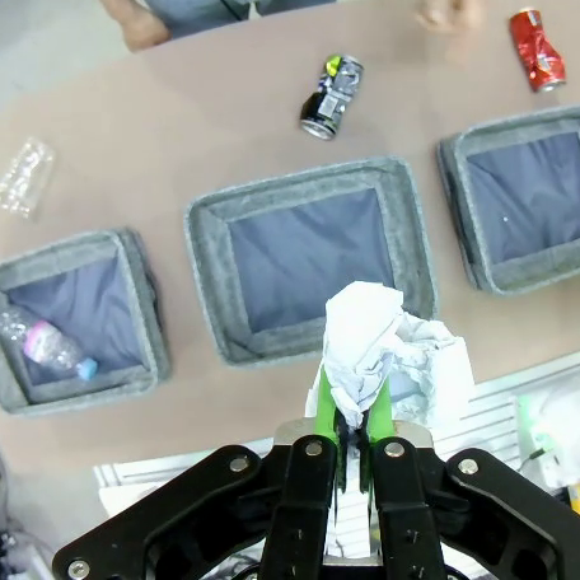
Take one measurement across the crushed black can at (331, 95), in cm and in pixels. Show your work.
Physical size ≈ 4.4 cm
Edges: (318, 89), (348, 104)
Size in pixels = √((348 - 318)² + (104 - 89)²) = 34 px
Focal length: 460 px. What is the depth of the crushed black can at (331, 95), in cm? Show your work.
Distance from the camera = focal length · physical size / size in pixels = 460 · 4.4 / 34 = 59.5 cm
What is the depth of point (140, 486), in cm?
78.2
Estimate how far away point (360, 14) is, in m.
0.60
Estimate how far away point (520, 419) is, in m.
0.81
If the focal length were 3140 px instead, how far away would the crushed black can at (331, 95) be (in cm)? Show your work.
Distance from the camera = focal length · physical size / size in pixels = 3140 · 4.4 / 34 = 406.4 cm
